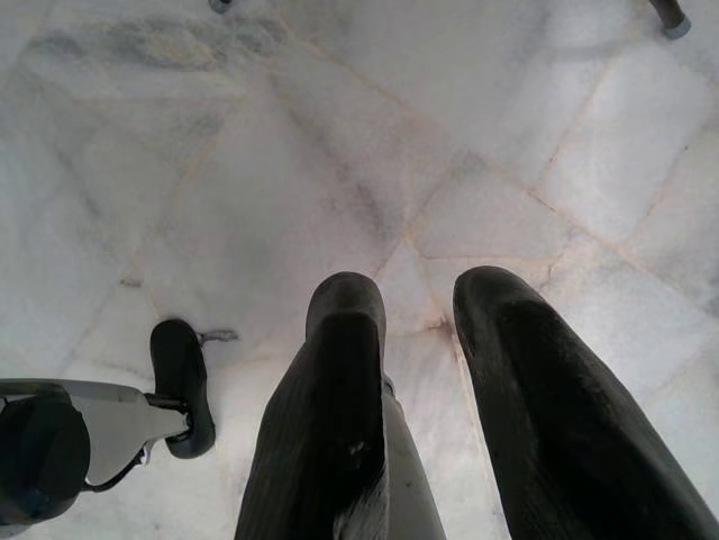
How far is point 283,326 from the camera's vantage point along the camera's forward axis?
651 millimetres

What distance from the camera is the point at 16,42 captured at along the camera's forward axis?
0.679m

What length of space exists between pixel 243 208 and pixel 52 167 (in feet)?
0.989

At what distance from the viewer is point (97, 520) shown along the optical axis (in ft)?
2.214

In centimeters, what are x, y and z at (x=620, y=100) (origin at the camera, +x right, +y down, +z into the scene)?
(36.2, -22.8, 62.4)

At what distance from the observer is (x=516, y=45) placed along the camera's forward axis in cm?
63.2

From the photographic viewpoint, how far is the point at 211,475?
2.165 feet

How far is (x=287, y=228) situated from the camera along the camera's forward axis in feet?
2.132

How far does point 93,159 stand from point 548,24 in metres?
0.687

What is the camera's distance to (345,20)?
0.645 meters

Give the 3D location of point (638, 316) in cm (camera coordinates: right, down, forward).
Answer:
(38.6, 7.2, 62.3)

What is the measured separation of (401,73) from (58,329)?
2.066ft

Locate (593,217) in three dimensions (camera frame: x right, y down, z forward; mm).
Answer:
(325, -65, 626)

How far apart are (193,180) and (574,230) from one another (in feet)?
1.796

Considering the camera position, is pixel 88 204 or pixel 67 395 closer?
pixel 67 395

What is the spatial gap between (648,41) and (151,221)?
0.749 meters

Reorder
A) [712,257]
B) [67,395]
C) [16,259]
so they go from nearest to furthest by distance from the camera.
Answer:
1. [67,395]
2. [712,257]
3. [16,259]

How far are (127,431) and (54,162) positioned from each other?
455 mm

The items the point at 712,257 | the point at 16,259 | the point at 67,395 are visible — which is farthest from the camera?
the point at 16,259

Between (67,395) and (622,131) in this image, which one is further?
(622,131)

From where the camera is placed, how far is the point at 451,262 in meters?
0.637

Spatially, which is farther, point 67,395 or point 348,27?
point 348,27

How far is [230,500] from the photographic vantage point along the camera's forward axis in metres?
0.659
